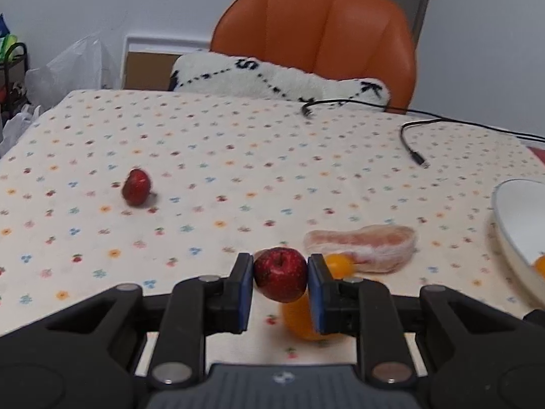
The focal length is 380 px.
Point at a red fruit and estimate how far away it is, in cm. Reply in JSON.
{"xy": [279, 270], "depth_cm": 13.8}
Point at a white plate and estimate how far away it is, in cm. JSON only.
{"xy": [540, 220], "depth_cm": 32.8}
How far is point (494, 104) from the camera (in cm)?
119.7
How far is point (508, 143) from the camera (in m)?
0.541
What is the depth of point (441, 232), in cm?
30.6
